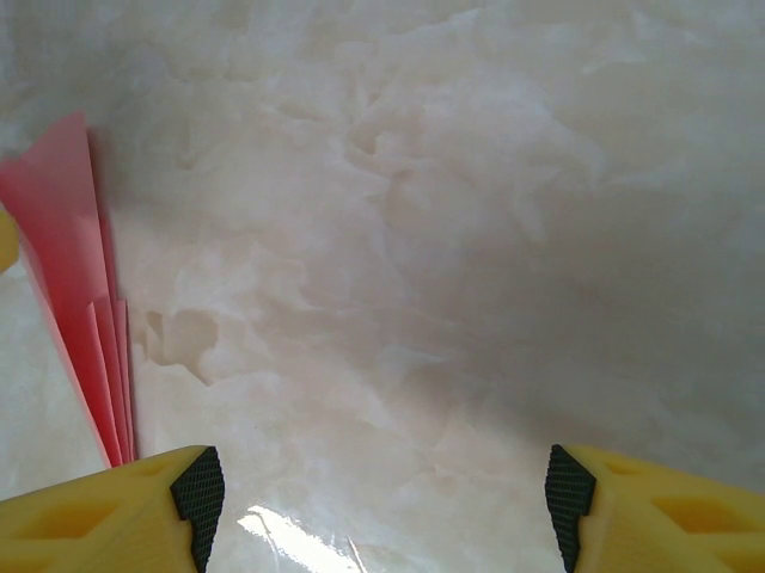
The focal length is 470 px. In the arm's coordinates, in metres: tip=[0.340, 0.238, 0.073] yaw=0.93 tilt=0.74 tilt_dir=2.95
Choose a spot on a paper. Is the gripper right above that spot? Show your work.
Paper: at (46, 185)
Spot straight below the gripper: (455, 438)
Gap right in the picture ≈ -0.208 m
Gap up in the picture ≈ 0.118 m
Picture right, in the arm's axes = (cos(yaw), sin(yaw)) = (cos(0.93), sin(0.93)) = (0.598, 0.802)
Picture up, in the arm's axes = (-sin(yaw), cos(yaw)) = (-0.802, 0.598)
Move = gap right · picture right + gap up · picture up = -0.208 · (0.598, 0.802) + 0.118 · (-0.802, 0.598) = (-0.219, -0.096) m
Goal = tip + move = (0.340, 0.238) + (-0.219, -0.096) = (0.121, 0.142) m
Distance to move = √((-0.219)² + (-0.096)²) = 0.239 m
Lined up (within 0.02 m)? 0.239 ≥ 0.02, so no
